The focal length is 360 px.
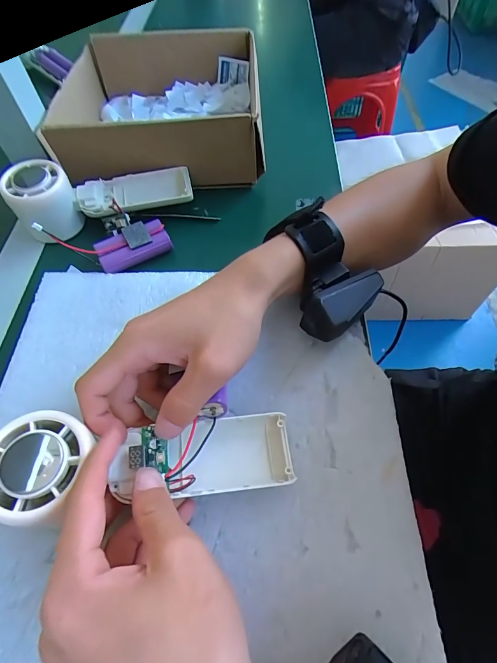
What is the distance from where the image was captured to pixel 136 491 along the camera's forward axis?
0.610ft

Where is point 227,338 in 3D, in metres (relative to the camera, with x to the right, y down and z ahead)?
(-0.012, 0.004, 0.201)

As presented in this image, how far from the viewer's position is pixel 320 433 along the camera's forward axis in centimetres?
23.8

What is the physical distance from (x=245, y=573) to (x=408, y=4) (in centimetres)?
143.3

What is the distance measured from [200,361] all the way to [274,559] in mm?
120

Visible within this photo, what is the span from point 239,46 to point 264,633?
57.4cm

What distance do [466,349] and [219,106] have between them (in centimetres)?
111.2

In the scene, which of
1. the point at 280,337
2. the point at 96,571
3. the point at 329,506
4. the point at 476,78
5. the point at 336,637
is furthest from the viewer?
the point at 476,78

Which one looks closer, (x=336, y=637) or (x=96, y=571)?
(x=96, y=571)

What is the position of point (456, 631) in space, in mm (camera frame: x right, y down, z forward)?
(197, 284, 340)

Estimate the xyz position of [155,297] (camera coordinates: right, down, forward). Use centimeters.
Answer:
(-7.8, -2.9, 30.1)

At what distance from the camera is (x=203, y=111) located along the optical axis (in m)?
0.419

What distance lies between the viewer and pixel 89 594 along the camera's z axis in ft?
0.445

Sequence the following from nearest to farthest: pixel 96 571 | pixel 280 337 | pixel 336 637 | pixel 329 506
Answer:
pixel 96 571 → pixel 336 637 → pixel 329 506 → pixel 280 337

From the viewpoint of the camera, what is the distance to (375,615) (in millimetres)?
188

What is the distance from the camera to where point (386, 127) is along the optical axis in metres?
1.506

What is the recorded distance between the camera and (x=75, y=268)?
32.0 centimetres

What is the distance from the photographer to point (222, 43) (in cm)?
44.7

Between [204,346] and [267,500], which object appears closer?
[204,346]

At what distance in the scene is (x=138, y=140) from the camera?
33.7 centimetres

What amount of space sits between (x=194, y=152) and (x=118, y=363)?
0.246 metres

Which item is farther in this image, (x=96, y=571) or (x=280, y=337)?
(x=280, y=337)
